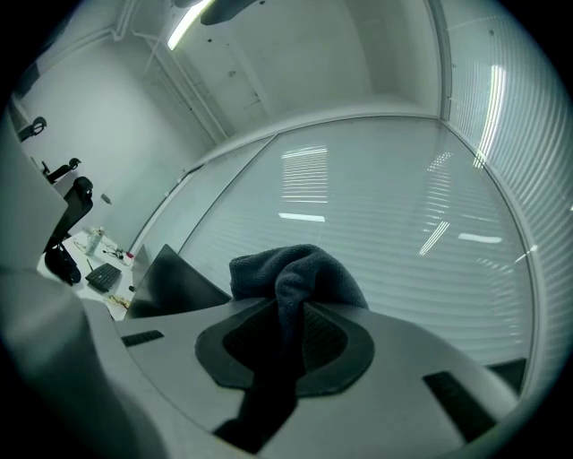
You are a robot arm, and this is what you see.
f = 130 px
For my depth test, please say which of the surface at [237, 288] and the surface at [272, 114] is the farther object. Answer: The surface at [272, 114].
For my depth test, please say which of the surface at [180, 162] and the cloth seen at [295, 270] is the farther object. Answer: The surface at [180, 162].
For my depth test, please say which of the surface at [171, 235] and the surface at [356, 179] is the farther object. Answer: The surface at [171, 235].
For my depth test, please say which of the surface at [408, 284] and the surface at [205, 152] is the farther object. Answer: The surface at [205, 152].
